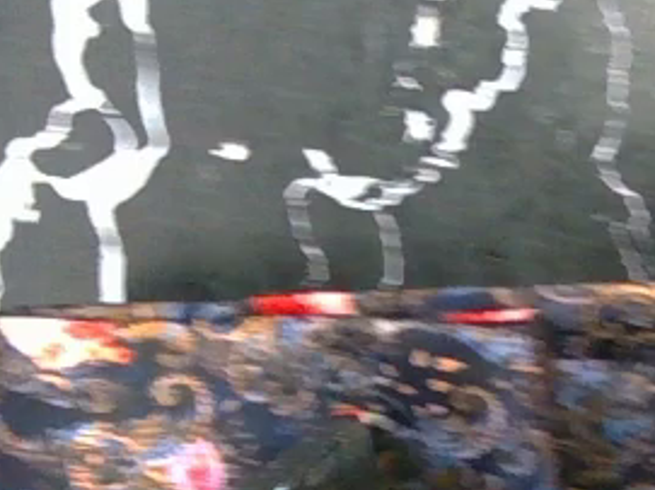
Prompt: Measure the surface at <629, 312> to the surface at <501, 365>, straight line. Give it in millimetres. Roughly is fine.
Response: 21 millimeters

Prompt: So how far away from us is the surface at <460, 71> in this picture (millimetres)? Roughly is fine.
Response: 163 millimeters

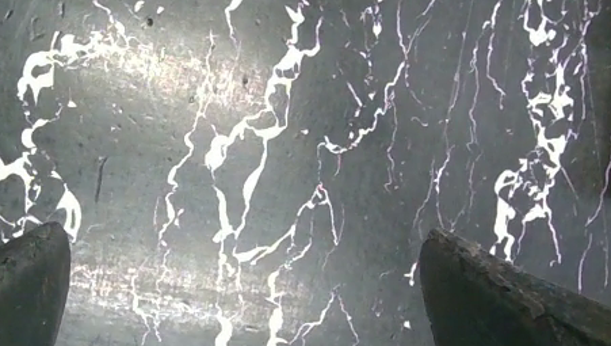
Prompt: Measure the surface at <266, 34> to the surface at <4, 261>, straight line. Give it in millimetres. Roughly is fine.
Response: 258 millimeters

Prompt: So how far away from us is the surface at <69, 234> in this picture (millimetres)? Roughly is fine.
Response: 305 millimeters

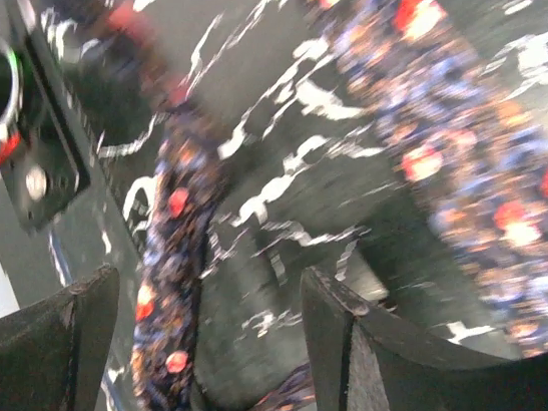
Prompt: Measure the surface at <483, 62> to the surface at <245, 66>, straight line. Give it in millimetres. Roughly is fine.
Response: 104 millimeters

Prompt: So how far away from us is the surface at <139, 148> in this picture (millimetres)? Roughly is fine.
Response: 248 millimeters

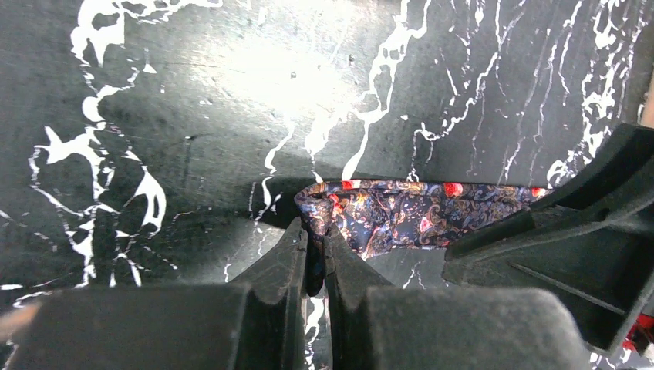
Prompt: Measure the surface at <427, 47> to the surface at <547, 55>, straight line. Give it in millimetres. Roughly is fine.
Response: 112 millimeters

Prompt: So how far away from us is the surface at <81, 90> in this picture (millimetres)? Roughly is fine.
Response: 134 millimeters

